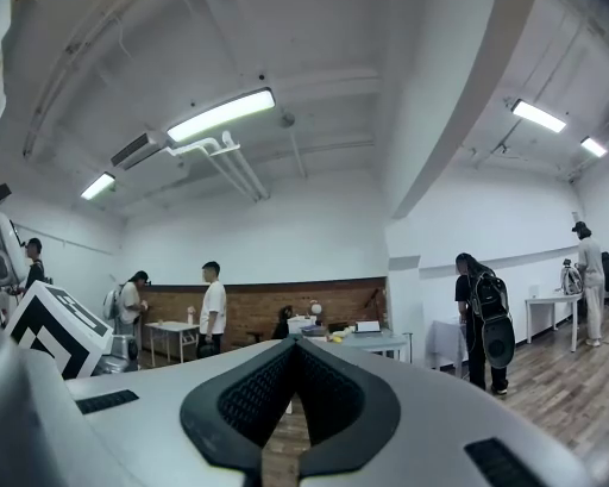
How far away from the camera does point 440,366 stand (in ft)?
5.87

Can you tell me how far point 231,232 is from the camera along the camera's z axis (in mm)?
2560

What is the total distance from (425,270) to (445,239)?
0.54 m

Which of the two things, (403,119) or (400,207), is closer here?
(403,119)

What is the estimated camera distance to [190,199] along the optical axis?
2.83 metres

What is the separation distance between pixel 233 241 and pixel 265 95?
6.240 ft

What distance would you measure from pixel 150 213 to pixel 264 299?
2.98 metres

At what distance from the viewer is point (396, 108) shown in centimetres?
132.7

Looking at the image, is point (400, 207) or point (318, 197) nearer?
point (400, 207)

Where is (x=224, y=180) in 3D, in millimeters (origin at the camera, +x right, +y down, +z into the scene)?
(-1228, -978, 2541)

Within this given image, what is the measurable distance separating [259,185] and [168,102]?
1534 millimetres

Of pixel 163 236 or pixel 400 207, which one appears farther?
pixel 163 236

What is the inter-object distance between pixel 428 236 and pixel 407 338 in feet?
4.47

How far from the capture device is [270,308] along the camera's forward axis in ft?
7.68

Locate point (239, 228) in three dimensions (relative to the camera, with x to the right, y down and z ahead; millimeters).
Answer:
(-959, -233, 2559)

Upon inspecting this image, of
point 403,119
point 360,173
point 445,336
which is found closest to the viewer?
point 403,119

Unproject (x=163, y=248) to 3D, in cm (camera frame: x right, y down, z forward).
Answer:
(-249.6, 7.2, 267.9)

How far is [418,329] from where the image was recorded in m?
1.86

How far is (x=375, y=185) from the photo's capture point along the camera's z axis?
2.45 m

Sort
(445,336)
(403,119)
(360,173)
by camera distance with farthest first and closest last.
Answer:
1. (360,173)
2. (445,336)
3. (403,119)

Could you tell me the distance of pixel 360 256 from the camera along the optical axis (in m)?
2.24

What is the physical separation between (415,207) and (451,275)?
1061 mm

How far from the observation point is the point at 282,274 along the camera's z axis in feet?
7.62
